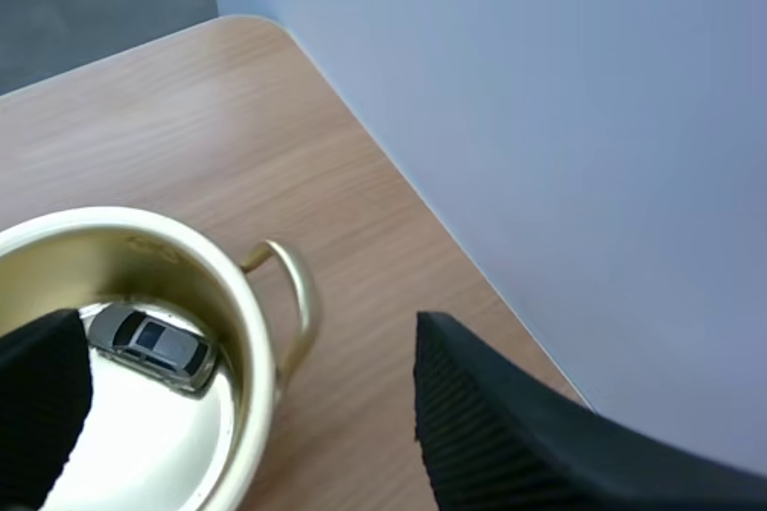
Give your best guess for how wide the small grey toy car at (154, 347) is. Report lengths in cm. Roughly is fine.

3 centimeters

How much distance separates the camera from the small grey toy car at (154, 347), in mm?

297 millimeters

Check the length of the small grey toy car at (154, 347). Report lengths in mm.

68 millimeters

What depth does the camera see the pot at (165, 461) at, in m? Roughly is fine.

0.28 meters

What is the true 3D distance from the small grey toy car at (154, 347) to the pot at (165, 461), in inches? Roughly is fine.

2 inches

